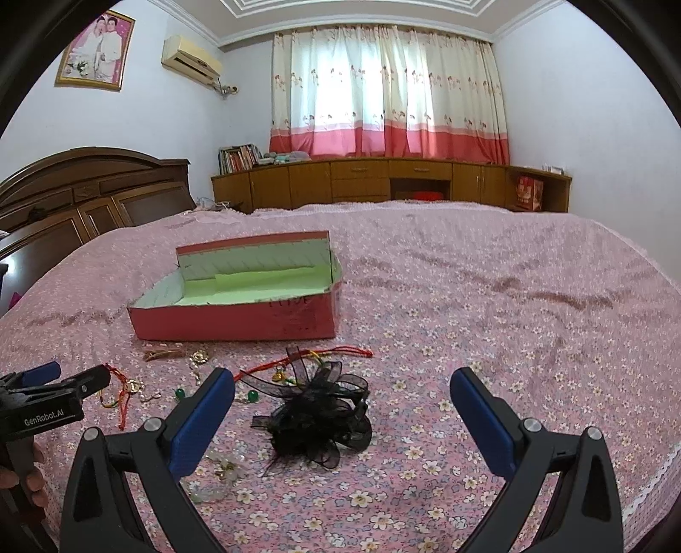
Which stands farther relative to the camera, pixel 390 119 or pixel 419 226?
pixel 390 119

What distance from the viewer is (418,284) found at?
337mm

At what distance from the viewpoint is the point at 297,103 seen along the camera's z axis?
2.060 m

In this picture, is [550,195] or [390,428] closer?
[390,428]

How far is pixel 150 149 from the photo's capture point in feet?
3.917

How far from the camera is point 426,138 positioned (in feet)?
7.210

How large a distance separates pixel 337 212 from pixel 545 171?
1.704m

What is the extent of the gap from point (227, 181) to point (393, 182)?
152.9 cm

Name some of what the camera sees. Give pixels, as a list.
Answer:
- black lace hair bow (319,421)

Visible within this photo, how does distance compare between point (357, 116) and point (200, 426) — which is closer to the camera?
point (200, 426)

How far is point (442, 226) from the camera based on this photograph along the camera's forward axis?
1.766 feet

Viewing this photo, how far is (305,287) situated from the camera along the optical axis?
0.396 meters

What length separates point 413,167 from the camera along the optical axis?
2.036m

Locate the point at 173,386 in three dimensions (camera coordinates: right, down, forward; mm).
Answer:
(-169, 91, 213)

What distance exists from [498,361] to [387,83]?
8.990 ft

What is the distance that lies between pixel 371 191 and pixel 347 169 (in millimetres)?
287

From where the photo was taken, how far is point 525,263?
0.370 meters

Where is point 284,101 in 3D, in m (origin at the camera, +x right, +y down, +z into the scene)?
(-0.571, -1.952, 2.041)
